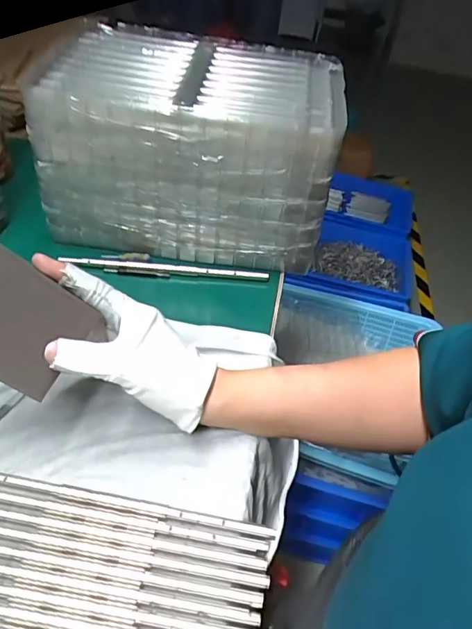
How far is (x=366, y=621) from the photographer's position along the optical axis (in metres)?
0.21

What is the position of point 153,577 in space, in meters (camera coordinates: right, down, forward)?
(-0.050, 0.159, 0.291)

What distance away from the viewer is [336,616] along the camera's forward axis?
23.2 centimetres

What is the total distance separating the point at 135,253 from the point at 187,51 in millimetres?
201

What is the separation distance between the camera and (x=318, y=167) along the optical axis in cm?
43.2

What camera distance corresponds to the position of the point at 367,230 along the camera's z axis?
159.2 centimetres

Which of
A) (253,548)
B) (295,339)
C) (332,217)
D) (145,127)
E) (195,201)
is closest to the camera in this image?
(253,548)

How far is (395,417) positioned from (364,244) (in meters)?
1.29

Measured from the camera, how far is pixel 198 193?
449 mm

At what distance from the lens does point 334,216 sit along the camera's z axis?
1564 millimetres

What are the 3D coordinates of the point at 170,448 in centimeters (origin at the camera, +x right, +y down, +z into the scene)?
(-4.8, 9.8, 35.4)

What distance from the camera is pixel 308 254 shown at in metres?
0.49

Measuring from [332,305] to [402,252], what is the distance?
78.7 centimetres

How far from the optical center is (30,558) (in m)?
0.29

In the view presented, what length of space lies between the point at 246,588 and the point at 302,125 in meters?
0.35

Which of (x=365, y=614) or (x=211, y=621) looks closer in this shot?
(x=365, y=614)

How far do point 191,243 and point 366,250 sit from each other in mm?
1175

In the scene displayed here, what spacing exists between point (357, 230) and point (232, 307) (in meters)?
1.16

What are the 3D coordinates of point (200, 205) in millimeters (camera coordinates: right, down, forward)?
(-33, -103, 458)

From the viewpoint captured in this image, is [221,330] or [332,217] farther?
[332,217]

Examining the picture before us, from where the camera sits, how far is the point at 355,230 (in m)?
1.58

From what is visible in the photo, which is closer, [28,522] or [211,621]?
[211,621]

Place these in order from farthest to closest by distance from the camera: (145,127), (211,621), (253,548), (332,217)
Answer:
(332,217), (145,127), (253,548), (211,621)
